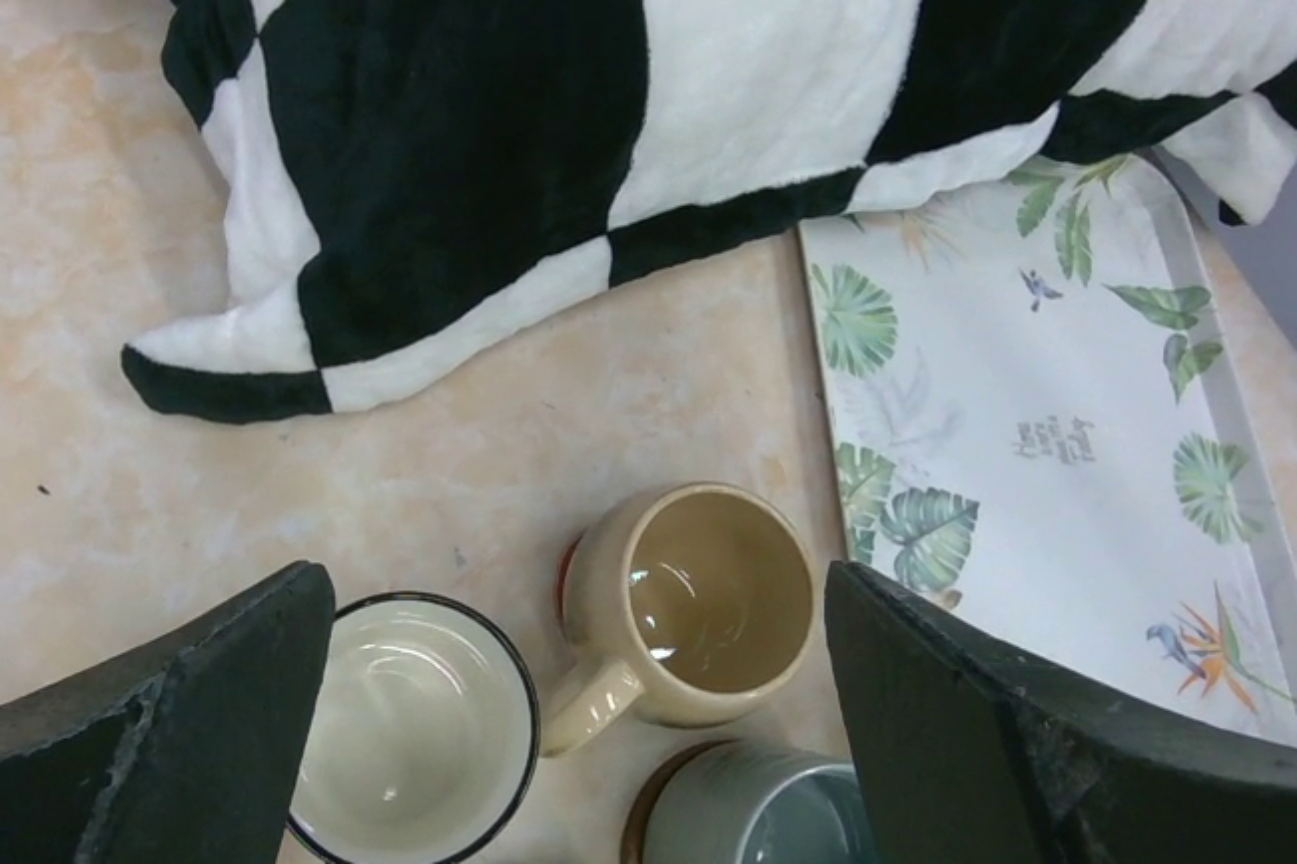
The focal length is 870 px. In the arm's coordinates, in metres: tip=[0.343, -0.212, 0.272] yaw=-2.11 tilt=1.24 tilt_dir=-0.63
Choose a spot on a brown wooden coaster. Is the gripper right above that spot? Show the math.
Brown wooden coaster: at (681, 759)
Spot straight below the gripper: (452, 692)
Offset right in the image ≈ 0.117 m
Offset up in the image ≈ -0.018 m
Image right, in the arm's axes = (cos(yaw), sin(yaw)) = (cos(-2.11), sin(-2.11)) = (-0.513, -0.858)
Image up, in the arm's axes = (-sin(yaw), cos(yaw)) = (0.858, -0.513)
Move = offset right × image right + offset up × image up = 0.117 × (-0.513, -0.858) + (-0.018) × (0.858, -0.513) = (-0.075, -0.091) m
Goal = tip + move = (0.343, -0.212) + (-0.075, -0.091) = (0.268, -0.303) m
Distance to move = √((-0.075)² + (-0.091)²) = 0.118 m
Lined up (within 0.02 m)? 0.118 ≥ 0.02, so no
